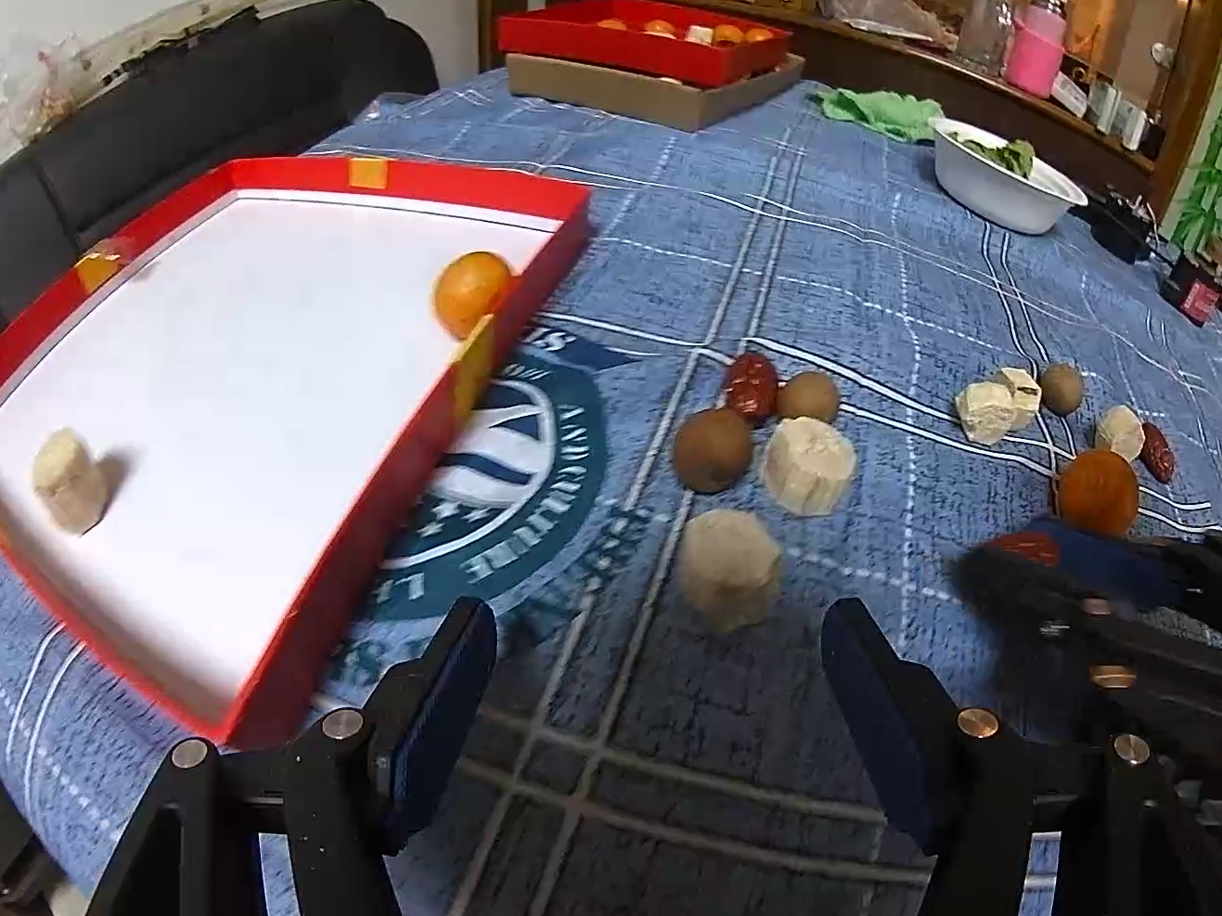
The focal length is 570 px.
distance from camera to the pale banana chunk at pixel (x=728, y=569)?
Options: 7.0 cm | 26.7 cm | 13.7 cm | 3.6 cm
13.7 cm
Any idea how wide the pale banana chunk at pixel (x=728, y=569) is?
Options: 25.2 cm | 11.9 cm | 5.6 cm | 2.7 cm
2.7 cm
